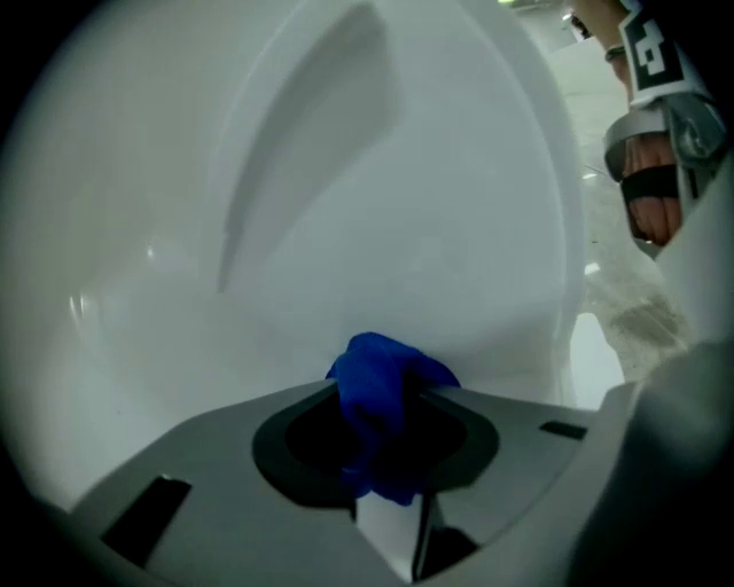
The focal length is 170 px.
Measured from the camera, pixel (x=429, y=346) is 88 millimeters away.
